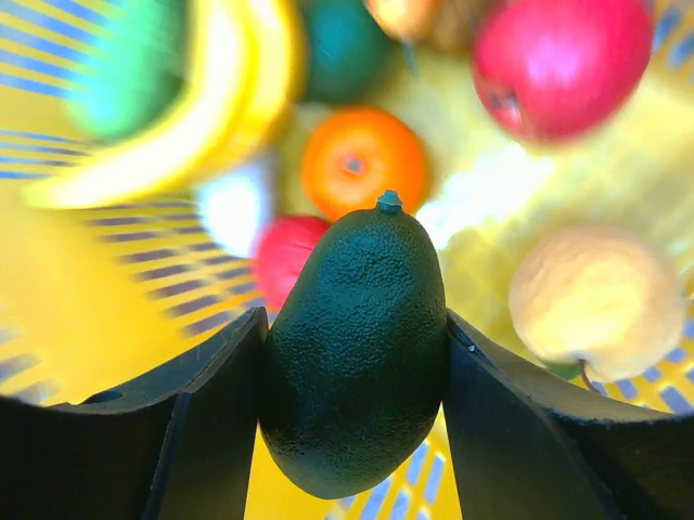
(1) Range to the dark green fruit at pixel (352, 325), in cm? Round it. Return JSON.
Solution: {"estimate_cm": 11}
(2) what depth is the surface at (411, 477) at
In cm, please. Round it. Return JSON.
Solution: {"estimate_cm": 25}
(3) Of the two, the surface at (672, 433) and the surface at (88, 177), which one is farther back? Return JSON.
Solution: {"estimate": "surface at (88, 177)"}
(4) Which has the lower depth value, the surface at (488, 452) or the surface at (243, 416)? Return JSON.
Solution: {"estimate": "surface at (488, 452)"}
